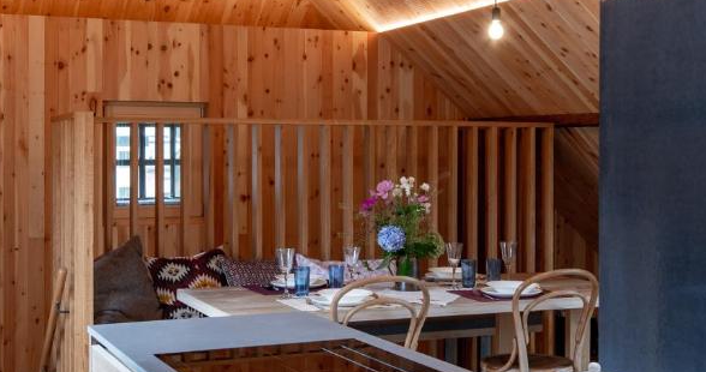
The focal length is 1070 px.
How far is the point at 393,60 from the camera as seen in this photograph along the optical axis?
741 cm

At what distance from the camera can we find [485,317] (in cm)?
478

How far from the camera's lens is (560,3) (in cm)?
536

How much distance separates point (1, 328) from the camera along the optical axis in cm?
638

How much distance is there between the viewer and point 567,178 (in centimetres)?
724

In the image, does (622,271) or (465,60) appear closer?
(622,271)

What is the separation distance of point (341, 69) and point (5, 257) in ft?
8.28

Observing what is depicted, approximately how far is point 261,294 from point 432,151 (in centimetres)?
200

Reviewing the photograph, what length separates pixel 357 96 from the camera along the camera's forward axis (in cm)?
735

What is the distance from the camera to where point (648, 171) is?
250 cm

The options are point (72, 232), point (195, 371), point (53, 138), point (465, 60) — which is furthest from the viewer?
point (465, 60)

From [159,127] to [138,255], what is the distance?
689 millimetres

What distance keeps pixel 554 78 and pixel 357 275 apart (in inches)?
73.0

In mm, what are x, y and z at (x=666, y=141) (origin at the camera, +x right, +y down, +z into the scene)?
(709, -101, 2443)

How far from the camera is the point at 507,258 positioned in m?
5.08

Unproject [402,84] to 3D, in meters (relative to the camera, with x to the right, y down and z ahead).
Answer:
(0.34, -0.70, 7.44)

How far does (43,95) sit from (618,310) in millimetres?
4710

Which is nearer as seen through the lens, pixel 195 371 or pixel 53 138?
pixel 195 371

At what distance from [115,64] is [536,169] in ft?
9.41

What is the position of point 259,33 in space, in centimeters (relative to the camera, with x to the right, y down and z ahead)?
(-61, -101, 708)

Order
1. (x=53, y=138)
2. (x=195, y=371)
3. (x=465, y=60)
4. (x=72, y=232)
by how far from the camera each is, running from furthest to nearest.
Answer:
(x=465, y=60), (x=53, y=138), (x=72, y=232), (x=195, y=371)

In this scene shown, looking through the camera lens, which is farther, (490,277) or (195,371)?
(490,277)

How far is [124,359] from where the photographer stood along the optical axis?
2.59 metres
